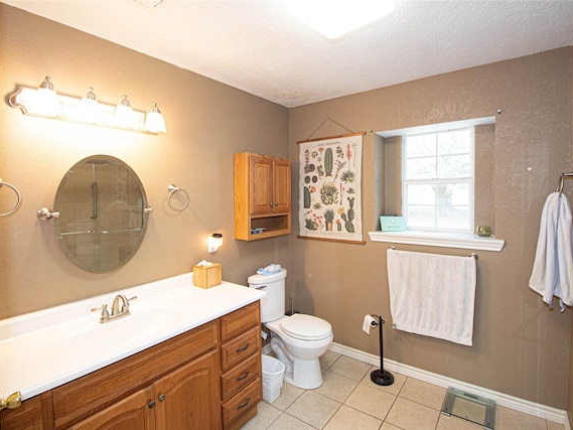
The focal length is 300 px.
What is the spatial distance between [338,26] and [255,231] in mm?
1701

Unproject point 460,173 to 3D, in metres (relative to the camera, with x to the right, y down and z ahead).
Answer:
(1.46, -0.34, 2.49)

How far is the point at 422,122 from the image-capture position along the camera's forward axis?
7.91 ft

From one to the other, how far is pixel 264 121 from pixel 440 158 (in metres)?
1.62

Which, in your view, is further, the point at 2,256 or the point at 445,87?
the point at 445,87

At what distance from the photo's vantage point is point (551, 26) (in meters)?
1.67

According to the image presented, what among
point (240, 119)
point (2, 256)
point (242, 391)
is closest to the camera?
point (2, 256)

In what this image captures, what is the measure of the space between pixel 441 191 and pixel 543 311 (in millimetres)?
1112

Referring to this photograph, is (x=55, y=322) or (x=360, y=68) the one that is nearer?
(x=55, y=322)

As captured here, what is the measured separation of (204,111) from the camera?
7.75 feet

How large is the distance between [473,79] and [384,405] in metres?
2.48

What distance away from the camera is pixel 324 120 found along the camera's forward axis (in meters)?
2.95

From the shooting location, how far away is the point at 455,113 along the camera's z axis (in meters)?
2.27

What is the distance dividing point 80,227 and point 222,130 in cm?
125

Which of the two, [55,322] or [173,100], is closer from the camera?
[55,322]

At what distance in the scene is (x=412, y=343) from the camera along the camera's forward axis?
2536mm

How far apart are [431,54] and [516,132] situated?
79 cm

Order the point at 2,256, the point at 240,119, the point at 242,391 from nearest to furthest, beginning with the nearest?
the point at 2,256 → the point at 242,391 → the point at 240,119

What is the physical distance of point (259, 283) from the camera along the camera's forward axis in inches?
102

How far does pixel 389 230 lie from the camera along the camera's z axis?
2.70 metres

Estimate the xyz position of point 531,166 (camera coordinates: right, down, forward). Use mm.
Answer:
(1652, -326, 2003)

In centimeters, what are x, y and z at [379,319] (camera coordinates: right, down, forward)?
(78, 88, 254)

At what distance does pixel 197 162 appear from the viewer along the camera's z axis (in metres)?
2.32
